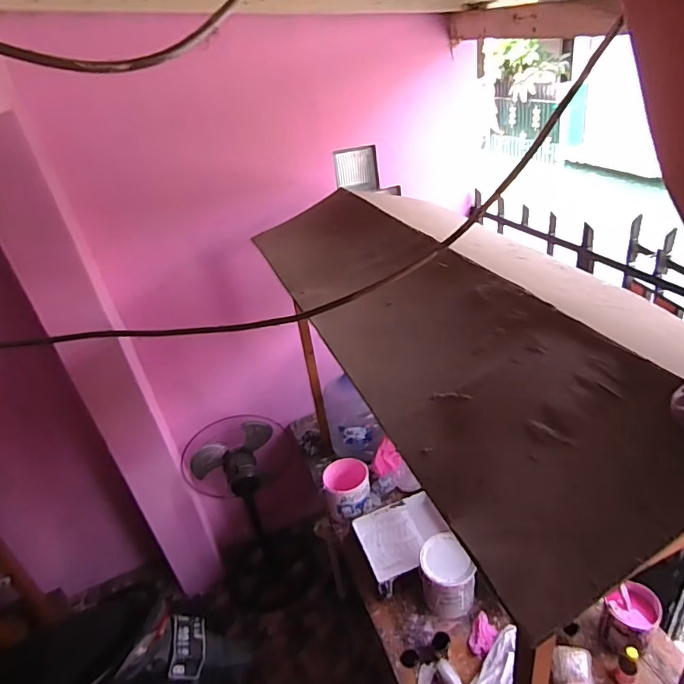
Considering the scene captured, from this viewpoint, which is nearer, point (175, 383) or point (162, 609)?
point (162, 609)

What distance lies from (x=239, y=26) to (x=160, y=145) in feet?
1.644

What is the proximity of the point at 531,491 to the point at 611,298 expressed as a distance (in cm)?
61.4

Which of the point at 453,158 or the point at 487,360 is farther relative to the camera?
the point at 453,158

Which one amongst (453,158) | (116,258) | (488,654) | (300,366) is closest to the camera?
(488,654)

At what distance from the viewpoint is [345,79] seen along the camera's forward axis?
77.72 inches

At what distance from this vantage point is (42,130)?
1.643 metres

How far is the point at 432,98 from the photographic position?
2138mm

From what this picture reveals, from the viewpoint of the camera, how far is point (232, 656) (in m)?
1.963

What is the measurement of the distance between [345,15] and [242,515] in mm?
2316

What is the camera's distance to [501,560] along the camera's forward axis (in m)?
0.578

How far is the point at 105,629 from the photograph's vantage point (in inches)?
73.35

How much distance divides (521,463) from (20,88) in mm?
1737

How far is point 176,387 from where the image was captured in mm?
2326

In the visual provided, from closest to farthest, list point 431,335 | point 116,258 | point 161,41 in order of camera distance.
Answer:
point 431,335 → point 161,41 → point 116,258

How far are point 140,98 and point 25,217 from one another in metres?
0.551

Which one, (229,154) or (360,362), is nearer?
(360,362)

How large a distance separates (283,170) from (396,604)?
173.0cm

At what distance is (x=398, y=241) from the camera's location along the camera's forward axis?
1.387 m

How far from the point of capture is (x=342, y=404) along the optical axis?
7.072 feet

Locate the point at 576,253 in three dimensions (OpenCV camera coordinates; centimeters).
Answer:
(92.7, -34.9, 183.0)

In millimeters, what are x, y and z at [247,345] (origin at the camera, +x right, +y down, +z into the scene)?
(-434, 13, 2417)

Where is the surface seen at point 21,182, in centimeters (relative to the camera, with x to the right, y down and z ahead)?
(-98.9, -50.1, 166.8)
